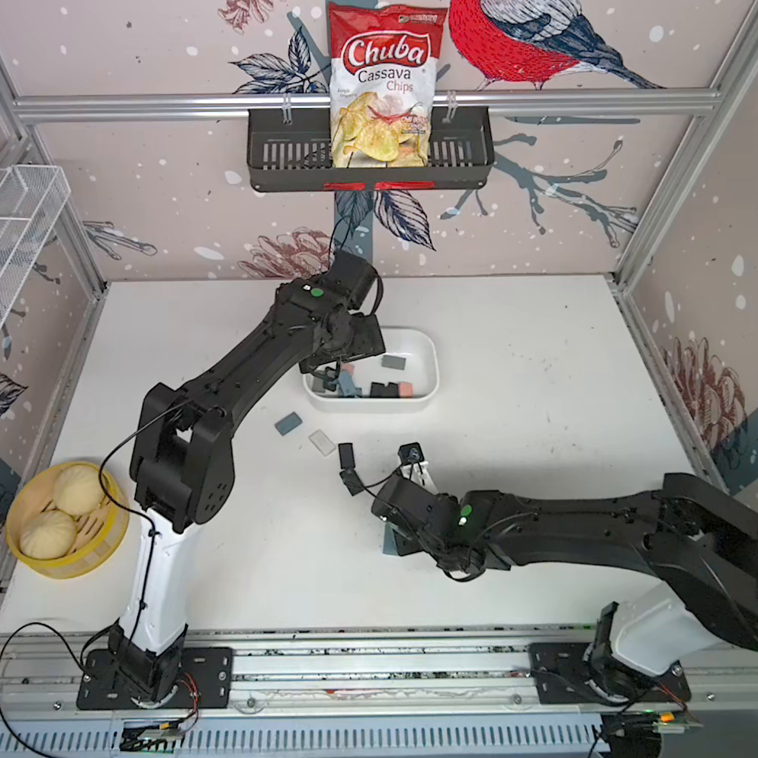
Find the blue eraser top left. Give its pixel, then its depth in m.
(289, 422), 0.999 m
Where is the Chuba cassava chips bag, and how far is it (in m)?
(384, 59), 0.864 m
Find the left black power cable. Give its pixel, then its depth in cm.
(0, 715), 72.3 cm
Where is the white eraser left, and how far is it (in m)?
(318, 438), 0.978 m
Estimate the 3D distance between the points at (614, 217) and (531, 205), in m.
0.188
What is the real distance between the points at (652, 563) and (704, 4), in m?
0.857
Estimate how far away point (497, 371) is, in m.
1.068
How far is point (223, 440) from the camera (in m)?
0.516
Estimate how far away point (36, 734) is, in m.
0.712
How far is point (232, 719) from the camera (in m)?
0.719
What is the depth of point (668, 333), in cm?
113.3
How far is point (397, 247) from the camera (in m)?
1.229
